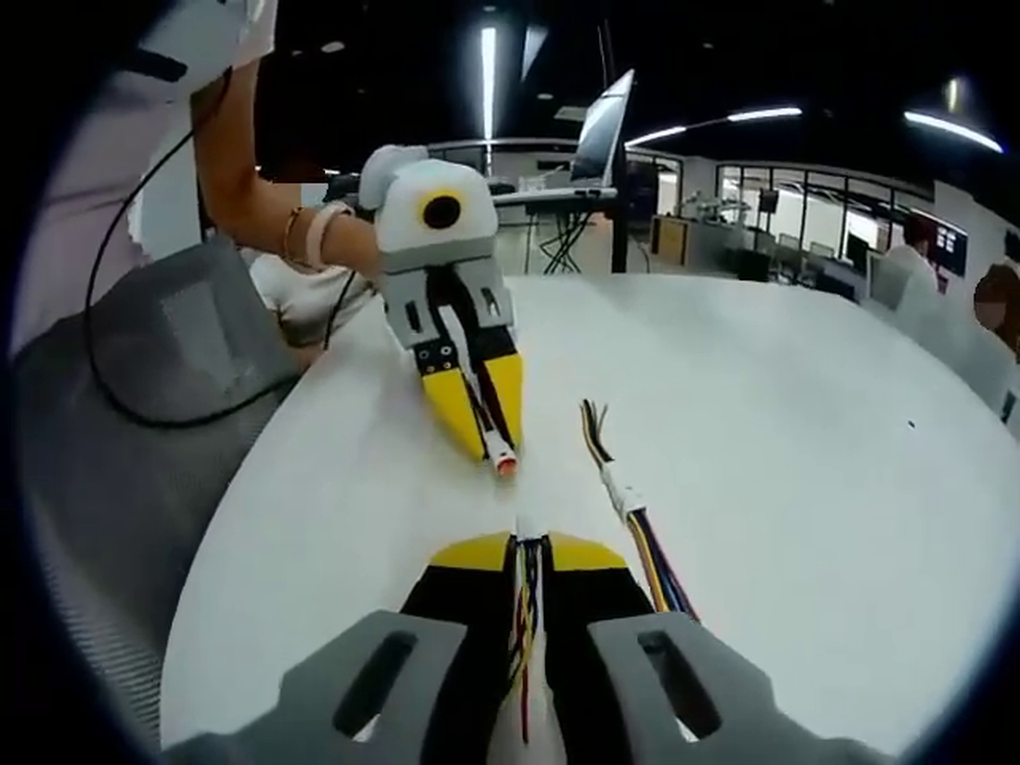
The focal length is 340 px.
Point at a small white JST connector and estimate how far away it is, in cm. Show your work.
Pixel: (501, 455)
Edges: (489, 431), (510, 474)
Apparent size = sqrt((510 - 489)^2 + (474 - 431)^2) = 48 px
Physical size ≈ 2.4 cm
Distance from the camera = focal length * physical size / apparent size = 340 * 2.4 / 48 = 17.0 cm
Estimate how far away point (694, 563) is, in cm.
11.8
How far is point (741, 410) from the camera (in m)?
0.21
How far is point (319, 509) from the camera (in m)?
0.15
